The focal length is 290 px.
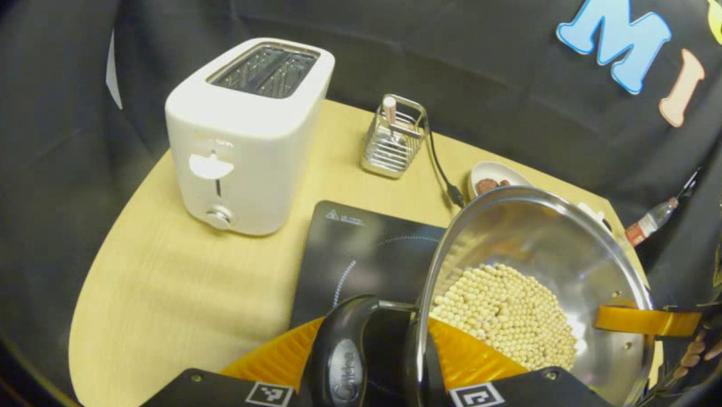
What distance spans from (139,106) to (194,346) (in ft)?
2.20

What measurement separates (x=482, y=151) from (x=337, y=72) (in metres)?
0.40

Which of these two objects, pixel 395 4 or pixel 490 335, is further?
pixel 395 4

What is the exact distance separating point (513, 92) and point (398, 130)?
15.02 inches

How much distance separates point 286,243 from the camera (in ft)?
1.10

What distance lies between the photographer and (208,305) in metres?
0.25

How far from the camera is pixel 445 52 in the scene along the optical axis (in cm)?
49.4

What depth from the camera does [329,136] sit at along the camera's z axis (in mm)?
501

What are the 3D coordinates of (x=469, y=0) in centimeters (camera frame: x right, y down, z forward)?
(20.7, -44.4, 38.9)

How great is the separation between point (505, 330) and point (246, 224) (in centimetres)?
28.0

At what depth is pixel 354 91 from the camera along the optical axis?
1.884 feet

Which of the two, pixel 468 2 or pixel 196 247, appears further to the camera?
pixel 468 2

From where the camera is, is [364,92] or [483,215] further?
[364,92]

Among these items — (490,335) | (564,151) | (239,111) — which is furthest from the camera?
(564,151)

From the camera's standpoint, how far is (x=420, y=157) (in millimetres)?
540

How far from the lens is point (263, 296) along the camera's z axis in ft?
0.93

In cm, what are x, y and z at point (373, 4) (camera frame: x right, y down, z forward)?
(1.7, -41.9, 41.2)

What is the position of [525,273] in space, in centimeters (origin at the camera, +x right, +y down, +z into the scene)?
(15.4, 7.8, 23.2)

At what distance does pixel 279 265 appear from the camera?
0.31 meters

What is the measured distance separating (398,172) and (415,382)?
39.8 centimetres

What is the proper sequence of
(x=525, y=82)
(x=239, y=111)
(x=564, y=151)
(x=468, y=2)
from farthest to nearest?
(x=564, y=151) → (x=525, y=82) → (x=468, y=2) → (x=239, y=111)

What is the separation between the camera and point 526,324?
0.20 m

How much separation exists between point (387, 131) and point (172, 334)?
40.9cm
